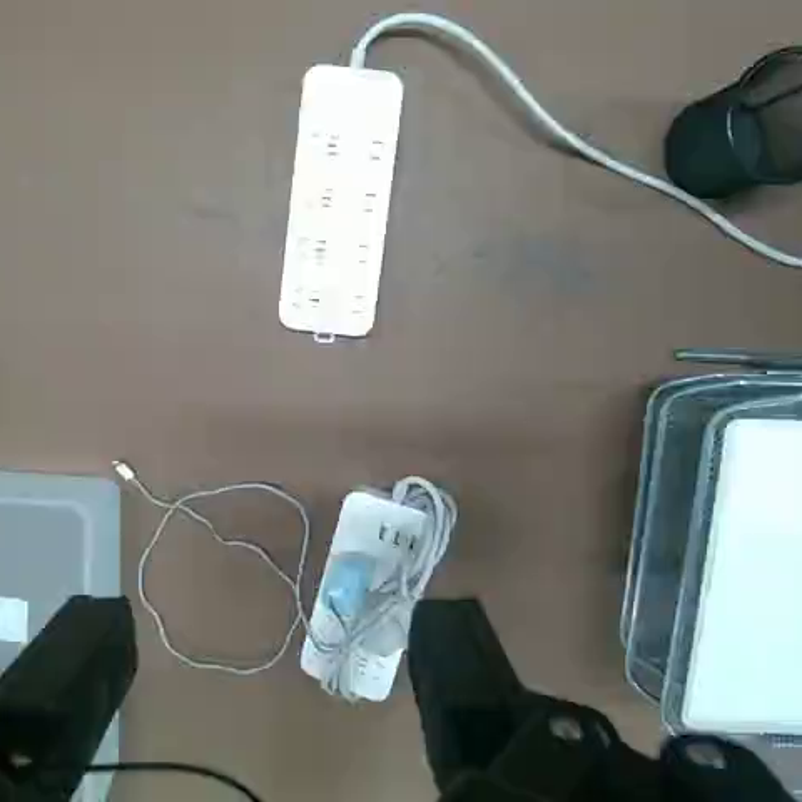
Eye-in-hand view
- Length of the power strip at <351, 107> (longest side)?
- Maybe 22.0 centimetres.
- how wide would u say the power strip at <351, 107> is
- 7.9 centimetres or so.
